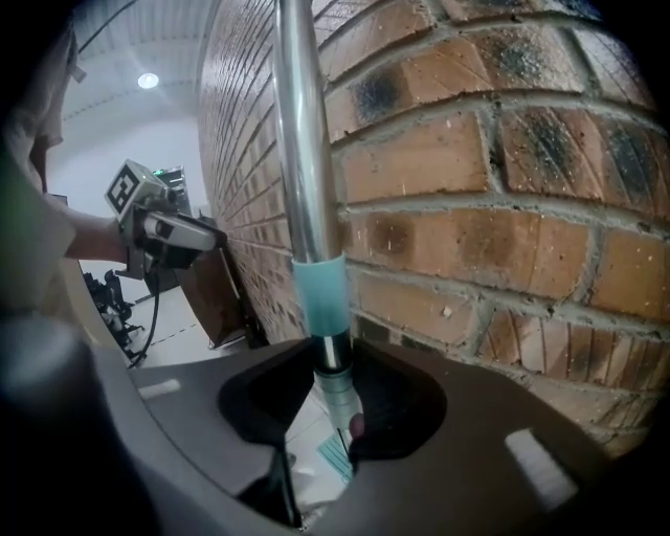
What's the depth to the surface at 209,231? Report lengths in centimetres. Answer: I'd say 17.3 centimetres.
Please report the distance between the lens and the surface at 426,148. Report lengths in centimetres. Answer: About 8.0 centimetres.
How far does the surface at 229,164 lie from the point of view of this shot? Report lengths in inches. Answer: It's roughly 18.1 inches from the lens.
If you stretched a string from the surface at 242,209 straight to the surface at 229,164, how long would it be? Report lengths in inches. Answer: It's about 7.5 inches.
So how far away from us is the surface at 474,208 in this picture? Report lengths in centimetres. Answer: Looks like 7.4 centimetres.
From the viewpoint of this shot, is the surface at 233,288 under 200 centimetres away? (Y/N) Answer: Y
